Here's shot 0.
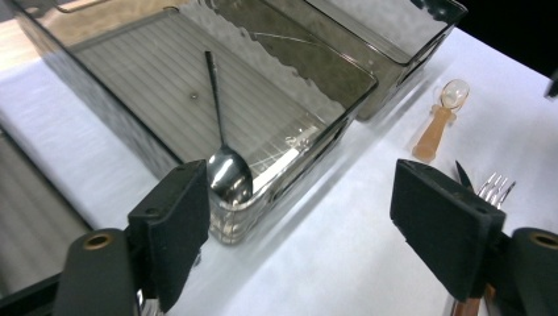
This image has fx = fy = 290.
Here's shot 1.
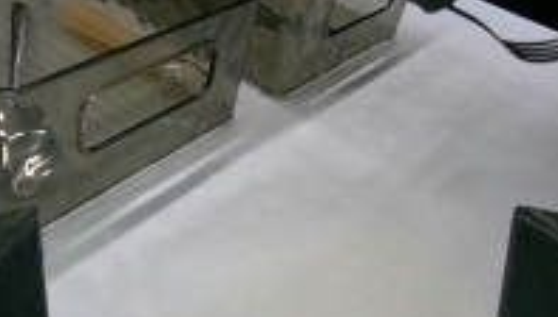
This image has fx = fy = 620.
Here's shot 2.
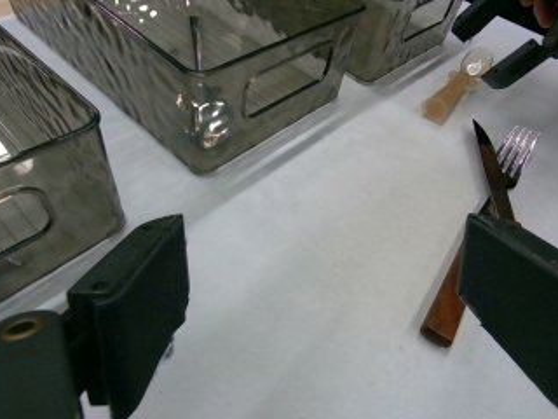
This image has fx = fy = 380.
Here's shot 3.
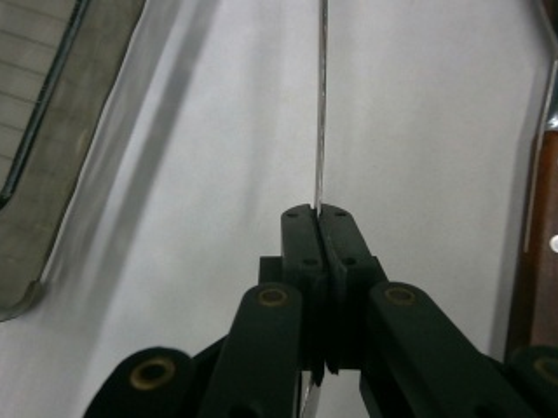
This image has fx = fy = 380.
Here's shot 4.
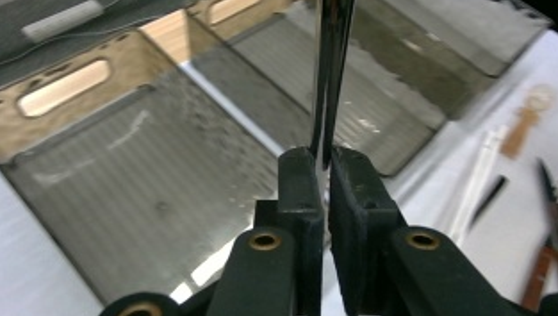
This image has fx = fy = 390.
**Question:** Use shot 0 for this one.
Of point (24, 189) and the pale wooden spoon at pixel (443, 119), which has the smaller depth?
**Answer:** point (24, 189)

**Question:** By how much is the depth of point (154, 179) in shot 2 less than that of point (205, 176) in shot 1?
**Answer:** 6.6 cm

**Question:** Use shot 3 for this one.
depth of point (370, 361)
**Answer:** around 7.3 cm

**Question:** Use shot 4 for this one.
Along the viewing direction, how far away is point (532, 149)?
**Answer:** around 43.8 cm

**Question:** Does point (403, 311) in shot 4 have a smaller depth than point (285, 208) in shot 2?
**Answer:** yes

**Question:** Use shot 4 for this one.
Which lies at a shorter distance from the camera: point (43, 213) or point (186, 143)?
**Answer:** point (43, 213)

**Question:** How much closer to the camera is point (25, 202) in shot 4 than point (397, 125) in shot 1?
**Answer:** 12.5 cm

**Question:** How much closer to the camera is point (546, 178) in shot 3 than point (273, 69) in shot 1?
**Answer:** 24.8 cm

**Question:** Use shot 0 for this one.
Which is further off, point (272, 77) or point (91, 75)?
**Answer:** point (272, 77)

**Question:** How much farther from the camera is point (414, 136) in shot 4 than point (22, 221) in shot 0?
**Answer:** 23.4 cm

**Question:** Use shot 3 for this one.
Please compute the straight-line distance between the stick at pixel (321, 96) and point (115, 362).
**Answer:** around 11.4 cm

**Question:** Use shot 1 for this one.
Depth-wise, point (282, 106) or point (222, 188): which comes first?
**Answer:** point (222, 188)

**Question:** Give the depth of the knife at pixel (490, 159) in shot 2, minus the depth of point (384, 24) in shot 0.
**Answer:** -8.3 cm

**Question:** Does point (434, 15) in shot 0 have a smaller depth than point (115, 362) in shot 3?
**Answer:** no

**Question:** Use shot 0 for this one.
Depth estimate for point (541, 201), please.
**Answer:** around 28.0 cm

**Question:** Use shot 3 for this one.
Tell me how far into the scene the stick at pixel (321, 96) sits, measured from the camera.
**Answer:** around 13.2 cm

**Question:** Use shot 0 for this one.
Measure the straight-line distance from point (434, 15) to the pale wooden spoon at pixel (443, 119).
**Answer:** around 12.4 cm

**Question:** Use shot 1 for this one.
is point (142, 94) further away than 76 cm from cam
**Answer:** no

